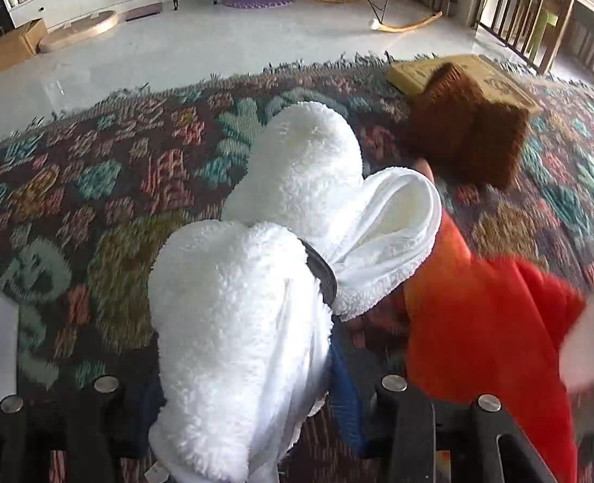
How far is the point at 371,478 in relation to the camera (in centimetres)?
15.1

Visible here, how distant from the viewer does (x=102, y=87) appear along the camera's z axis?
4.105 feet

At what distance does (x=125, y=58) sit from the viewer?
4.569 ft

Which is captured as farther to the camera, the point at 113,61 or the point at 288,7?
the point at 288,7

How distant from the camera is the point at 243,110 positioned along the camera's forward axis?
0.987 ft

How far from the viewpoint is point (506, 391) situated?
0.411ft

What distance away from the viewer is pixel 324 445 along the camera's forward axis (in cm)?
16.1

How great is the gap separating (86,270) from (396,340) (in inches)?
8.56

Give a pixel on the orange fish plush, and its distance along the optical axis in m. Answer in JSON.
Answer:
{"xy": [487, 339], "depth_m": 0.141}

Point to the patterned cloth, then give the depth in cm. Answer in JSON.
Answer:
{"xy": [82, 199], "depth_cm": 23.8}

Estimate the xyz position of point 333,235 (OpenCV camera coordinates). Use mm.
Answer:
(13, -2, 123)

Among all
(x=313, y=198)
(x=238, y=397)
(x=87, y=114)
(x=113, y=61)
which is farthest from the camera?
(x=113, y=61)

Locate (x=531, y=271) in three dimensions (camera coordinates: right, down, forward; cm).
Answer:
(13.3, 1.7, 15.4)

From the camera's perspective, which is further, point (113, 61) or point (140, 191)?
point (113, 61)

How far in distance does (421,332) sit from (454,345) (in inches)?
0.91

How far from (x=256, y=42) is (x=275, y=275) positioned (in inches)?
66.23

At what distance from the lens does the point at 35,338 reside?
0.567 feet

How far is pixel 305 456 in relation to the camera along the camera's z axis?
15.7 centimetres

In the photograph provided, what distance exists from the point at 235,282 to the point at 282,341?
0.069ft
